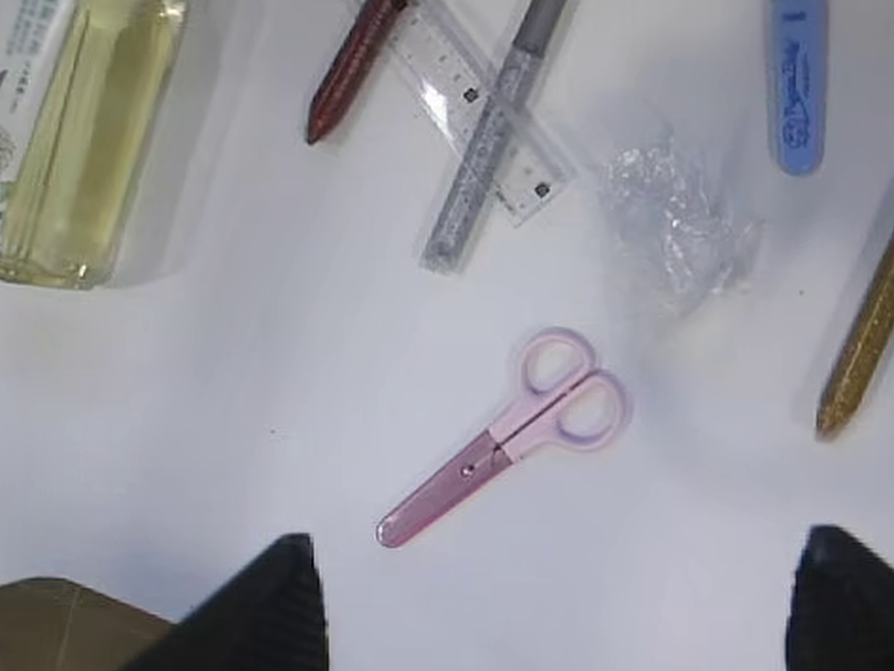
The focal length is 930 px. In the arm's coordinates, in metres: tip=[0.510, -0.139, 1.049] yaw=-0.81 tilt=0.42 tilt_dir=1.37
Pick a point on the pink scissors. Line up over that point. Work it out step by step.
Pink scissors: at (537, 424)
Going straight down, the gripper lands at: (698, 370)
Gap right in the picture ~ -0.066 m
Gap up in the picture ~ -0.023 m
Picture right, in the arm's axes = (cos(yaw), sin(yaw)) = (cos(-0.81), sin(-0.81)) = (0.689, -0.724)
Picture up, in the arm's axes = (-sin(yaw), cos(yaw)) = (0.724, 0.689)
Move = gap right * picture right + gap up * picture up = -0.066 * (0.689, -0.724) + (-0.023) * (0.724, 0.689) = (-0.062, 0.032) m
Target = tip + move = (0.510, -0.139) + (-0.062, 0.032) = (0.448, -0.107) m
Distance to move = sqrt((-0.062)**2 + 0.032**2) = 0.070 m
Lined up before the move (within 0.02 m)? 0.070 >= 0.02, so no
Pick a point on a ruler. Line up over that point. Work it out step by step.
Ruler: at (452, 80)
Going straight down, the gripper lands at: (698, 370)
Gap right in the picture ~ -0.106 m
Gap up in the picture ~ 0.121 m
Picture right, in the arm's axes = (cos(yaw), sin(yaw)) = (cos(-0.81), sin(-0.81)) = (0.689, -0.724)
Picture up, in the arm's axes = (-sin(yaw), cos(yaw)) = (0.724, 0.689)
Move = gap right * picture right + gap up * picture up = -0.106 * (0.689, -0.724) + 0.121 * (0.724, 0.689) = (0.015, 0.160) m
Target = tip + move = (0.510, -0.139) + (0.015, 0.160) = (0.525, 0.021) m
Distance to move = sqrt(0.015**2 + 0.160**2) = 0.161 m
Lined up before the move (within 0.02 m)? 0.161 >= 0.02, so no
